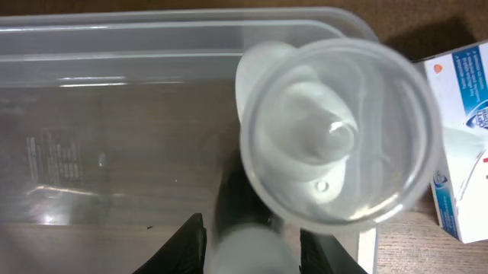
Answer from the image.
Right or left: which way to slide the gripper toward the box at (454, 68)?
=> right
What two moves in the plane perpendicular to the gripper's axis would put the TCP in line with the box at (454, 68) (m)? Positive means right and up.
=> 0.125, 0.047
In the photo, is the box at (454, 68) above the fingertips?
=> yes
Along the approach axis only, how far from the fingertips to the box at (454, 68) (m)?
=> 0.077
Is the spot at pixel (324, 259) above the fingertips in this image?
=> no
